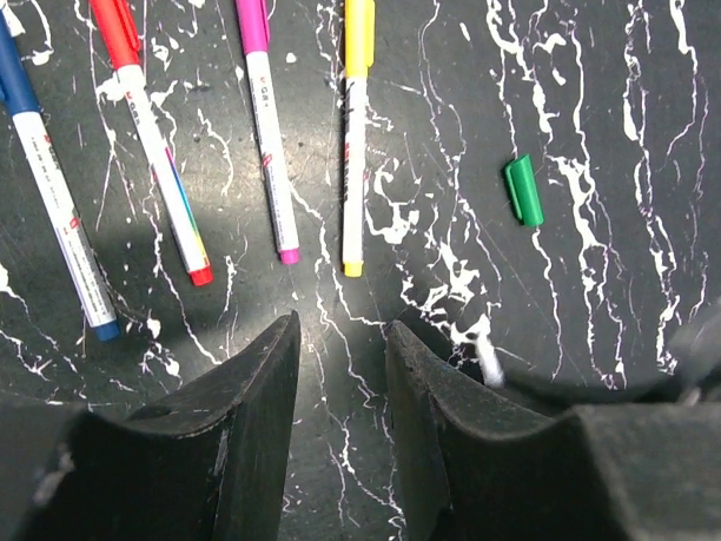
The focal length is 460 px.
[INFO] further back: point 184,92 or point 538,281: point 538,281
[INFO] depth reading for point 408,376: 9.6 cm
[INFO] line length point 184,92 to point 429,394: 18.8 cm
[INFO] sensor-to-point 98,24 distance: 19.5 cm
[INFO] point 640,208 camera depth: 31.8 cm
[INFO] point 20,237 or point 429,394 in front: point 429,394
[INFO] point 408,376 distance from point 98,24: 20.4 cm
